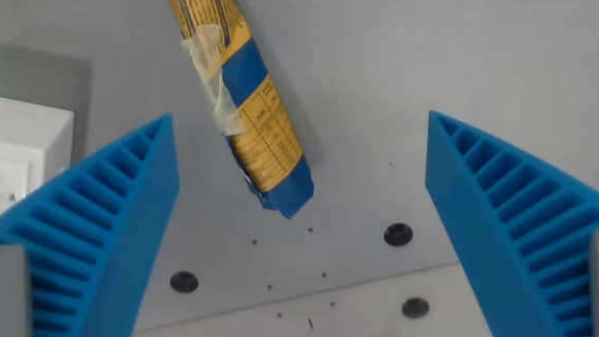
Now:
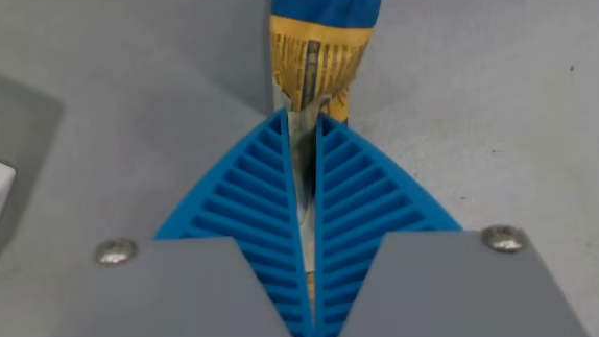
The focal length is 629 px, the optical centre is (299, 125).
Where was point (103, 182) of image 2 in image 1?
[129, 107]
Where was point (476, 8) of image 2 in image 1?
out of view
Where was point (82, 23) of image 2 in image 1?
[88, 8]
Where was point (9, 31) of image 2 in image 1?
[47, 24]
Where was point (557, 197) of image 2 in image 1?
[424, 48]
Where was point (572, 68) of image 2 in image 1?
out of view
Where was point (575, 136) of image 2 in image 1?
[420, 3]
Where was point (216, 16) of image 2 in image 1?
out of view
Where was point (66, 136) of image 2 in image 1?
[98, 82]
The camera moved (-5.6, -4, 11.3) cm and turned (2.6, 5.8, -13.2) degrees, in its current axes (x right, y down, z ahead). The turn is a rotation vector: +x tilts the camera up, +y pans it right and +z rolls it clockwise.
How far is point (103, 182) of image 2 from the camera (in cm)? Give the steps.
In image 1: (129, 107)
Lens distortion: small
With the camera's turn undone = (129, 107) rotated by (-2.6, -5.8, 13.2) degrees = (65, 88)
Shift in y = 88 - 182 = -94 px
Pixels from centre = 88 - 125 = -37 px
Depth = (focal length * move down - pixels from centre * move ahead) / shift = (629 * (-4) - (-37) * 11.3) / (-94) = (-2516 - (-418.1)) / (-94) = -2097.9 / (-94) = 22.3 cm
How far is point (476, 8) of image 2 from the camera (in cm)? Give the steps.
In image 1: out of view, so can't triangulate
Estimated depth ~ 20.4 cm
